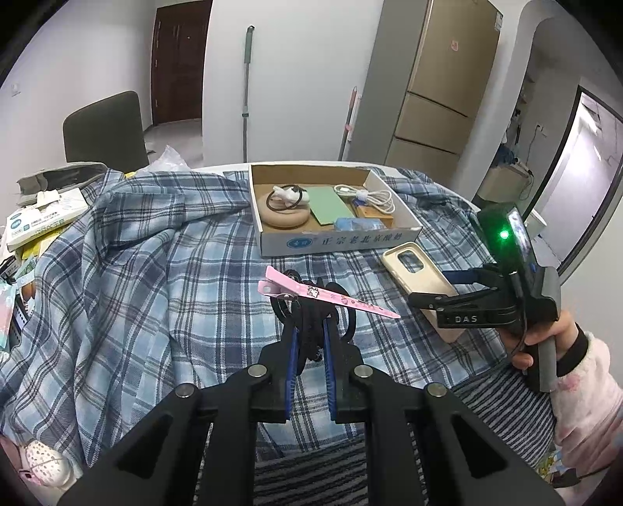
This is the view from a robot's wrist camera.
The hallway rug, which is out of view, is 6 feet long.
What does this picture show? A black gripper holds a pink pair of scissors or similar tool over a table draped in plaid fabric, with a shallow box of small items behind it and a person's hand gripping a black device on the right.
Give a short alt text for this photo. A robotic gripper holding a pink tool above a cluttered, cloth-covered table.
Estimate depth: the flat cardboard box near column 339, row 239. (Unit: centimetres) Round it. Roughly 30 centimetres from the viewpoint.
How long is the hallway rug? The hallway rug is 6 feet long.
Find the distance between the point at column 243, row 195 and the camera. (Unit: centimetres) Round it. About 36 centimetres.
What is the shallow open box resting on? The blue plaid cloth
